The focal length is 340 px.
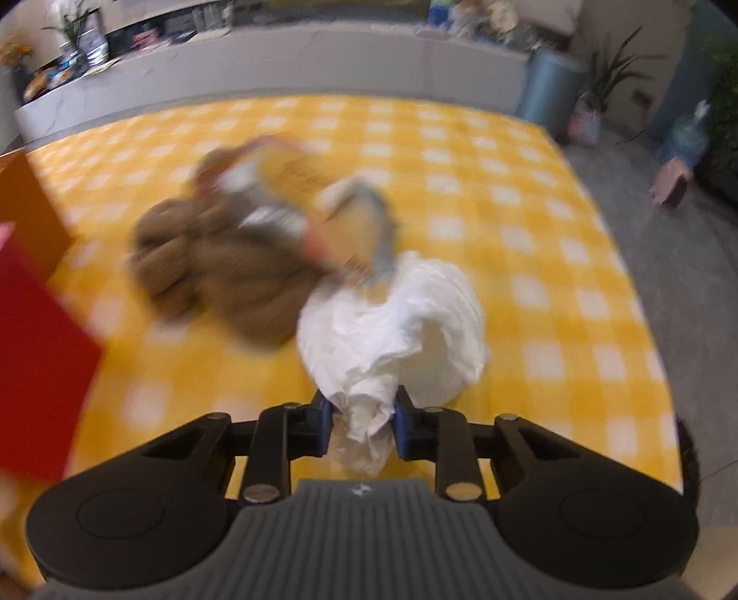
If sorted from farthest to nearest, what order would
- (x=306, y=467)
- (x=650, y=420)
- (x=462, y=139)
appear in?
(x=462, y=139) > (x=650, y=420) > (x=306, y=467)

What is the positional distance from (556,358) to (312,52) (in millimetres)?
1507

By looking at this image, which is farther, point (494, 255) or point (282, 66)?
point (282, 66)

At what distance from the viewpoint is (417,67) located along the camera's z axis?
1.191 metres

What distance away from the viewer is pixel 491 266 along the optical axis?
239 millimetres

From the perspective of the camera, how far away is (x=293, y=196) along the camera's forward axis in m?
0.180

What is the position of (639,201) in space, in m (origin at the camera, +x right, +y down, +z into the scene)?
(1.151, -0.458, 1.050)

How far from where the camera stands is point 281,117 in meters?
0.353

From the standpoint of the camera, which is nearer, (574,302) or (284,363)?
(284,363)

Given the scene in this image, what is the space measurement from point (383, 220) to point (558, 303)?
5.54 inches

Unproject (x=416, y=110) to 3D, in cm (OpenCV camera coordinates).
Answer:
(6.6, -25.1, 37.9)

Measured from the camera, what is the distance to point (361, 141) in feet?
1.062

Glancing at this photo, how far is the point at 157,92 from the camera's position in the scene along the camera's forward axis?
1233mm

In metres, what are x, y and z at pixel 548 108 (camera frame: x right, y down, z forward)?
(0.750, -0.821, 1.081)

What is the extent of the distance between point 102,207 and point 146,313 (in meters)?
0.165

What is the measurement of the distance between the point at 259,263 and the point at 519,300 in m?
0.172

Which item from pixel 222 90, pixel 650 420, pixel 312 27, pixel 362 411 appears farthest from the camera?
pixel 222 90

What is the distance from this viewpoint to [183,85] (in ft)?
4.026

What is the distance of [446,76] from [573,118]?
23.19 inches

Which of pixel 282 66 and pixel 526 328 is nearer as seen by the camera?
pixel 526 328

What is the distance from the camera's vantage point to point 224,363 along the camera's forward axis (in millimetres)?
188

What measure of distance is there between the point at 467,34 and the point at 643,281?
121.8cm

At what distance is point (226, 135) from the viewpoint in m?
0.329
